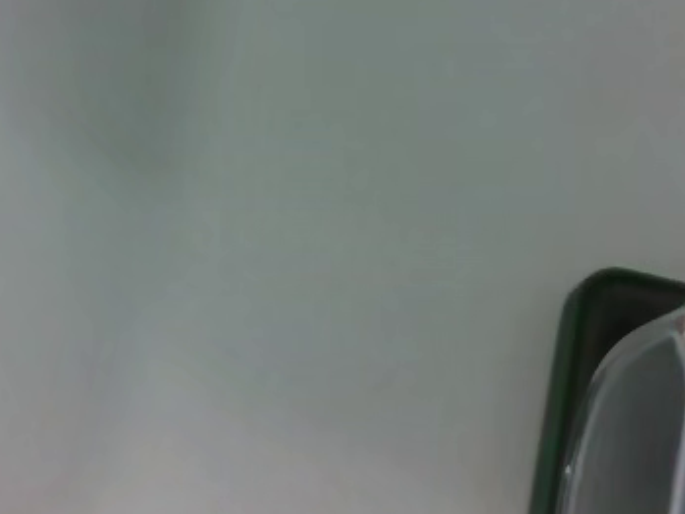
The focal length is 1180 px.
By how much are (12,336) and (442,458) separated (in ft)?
0.319

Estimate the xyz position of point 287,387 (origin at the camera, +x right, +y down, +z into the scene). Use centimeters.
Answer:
(-1.2, 2.9, 26.2)

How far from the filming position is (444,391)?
0.264 m

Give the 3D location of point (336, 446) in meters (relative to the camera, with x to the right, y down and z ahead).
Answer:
(-0.001, 0.041, 0.260)

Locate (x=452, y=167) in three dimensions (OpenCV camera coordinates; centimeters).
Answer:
(2.6, -2.1, 27.7)

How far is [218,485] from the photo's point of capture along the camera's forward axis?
0.840 feet

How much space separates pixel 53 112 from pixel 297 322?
0.248 ft

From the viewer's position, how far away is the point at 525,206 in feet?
0.906

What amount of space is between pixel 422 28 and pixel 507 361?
0.083m

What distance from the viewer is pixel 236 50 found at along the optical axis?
28.2 cm

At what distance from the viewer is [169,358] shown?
26.2 cm

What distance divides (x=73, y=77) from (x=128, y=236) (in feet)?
0.137

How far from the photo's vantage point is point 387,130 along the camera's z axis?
0.279 metres

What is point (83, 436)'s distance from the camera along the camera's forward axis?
0.256 meters

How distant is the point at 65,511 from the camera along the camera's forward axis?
0.252 metres

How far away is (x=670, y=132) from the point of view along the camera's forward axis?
28.3cm

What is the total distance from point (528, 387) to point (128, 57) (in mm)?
120

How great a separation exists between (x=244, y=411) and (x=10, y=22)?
0.108 m
